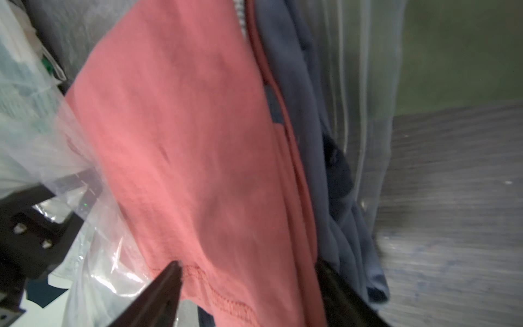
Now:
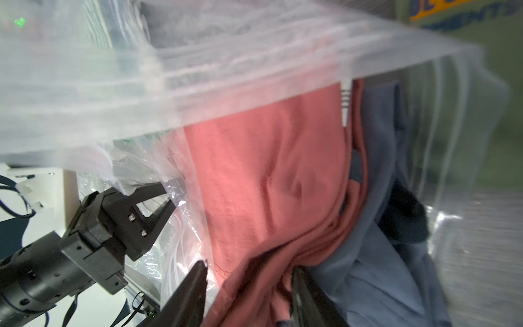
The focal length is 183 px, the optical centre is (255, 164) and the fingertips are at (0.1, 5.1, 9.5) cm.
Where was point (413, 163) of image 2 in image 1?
[332, 97]
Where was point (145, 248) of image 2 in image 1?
[53, 262]
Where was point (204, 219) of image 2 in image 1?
[120, 213]
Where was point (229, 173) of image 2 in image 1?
[127, 152]
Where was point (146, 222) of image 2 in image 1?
[54, 230]
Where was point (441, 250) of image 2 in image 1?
[372, 199]
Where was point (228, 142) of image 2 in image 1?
[112, 109]
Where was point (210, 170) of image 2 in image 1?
[107, 152]
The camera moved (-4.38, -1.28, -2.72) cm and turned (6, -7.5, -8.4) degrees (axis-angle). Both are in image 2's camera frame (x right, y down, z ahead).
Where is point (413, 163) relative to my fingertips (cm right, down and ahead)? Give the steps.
Match in image 1: (332, 97)
Lens distortion: small
Corrected for the turn = (332, 97) rotated by (-6, 7.5, 8.4) degrees = (367, 128)
Disparity in x = 367 - 413 = -46 px
Pixels from centre = 367 - 255 = 112 px
Depth = (focal length * move right - pixels from centre * move ahead) / disparity = (183 * (-4.38) - 112 * (-2.72)) / (-46) = (-801.54 - (-304.64)) / (-46) = -496.9 / (-46) = 10.8 cm
Right of the camera = (x - centre x) * depth / focal length = (413 - 255) * 10.8 / 183 = 9.3 cm
Down from the camera = (y - centre y) * depth / focal length = (163 - 164) * 10.8 / 183 = -0.1 cm
From the fingertips = (right, down, depth) - fingertips = (9.3, -0.1, 10.8) - (0.1, 5.1, 9.5) = (9.2, -5.2, 1.3) cm
If I closed now, would that point be between the fingertips? no
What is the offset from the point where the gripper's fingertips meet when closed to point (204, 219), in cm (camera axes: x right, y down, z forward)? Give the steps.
Match in image 1: (120, 213)
Lens distortion: small
Corrected for the turn = (120, 213) rotated by (-6, 7.5, 8.4) degrees = (144, 211)
Disparity in x = 144 - 204 = -60 px
Pixels from centre = 144 - 255 = -111 px
Depth = (focal length * move right - pixels from centre * move ahead) / disparity = (183 * (-4.38) - (-111) * (-2.72)) / (-60) = (-801.54 - 301.92) / (-60) = -1103.46 / (-60) = 18.4 cm
Right of the camera: about -5.0 cm
Down from the camera: about 5.1 cm
From the fingertips = (right, down, depth) - fingertips = (-5.0, 5.1, 18.4) - (0.1, 5.1, 9.5) = (-5.1, 0.0, 8.9) cm
If I closed now, would that point be between the fingertips? no
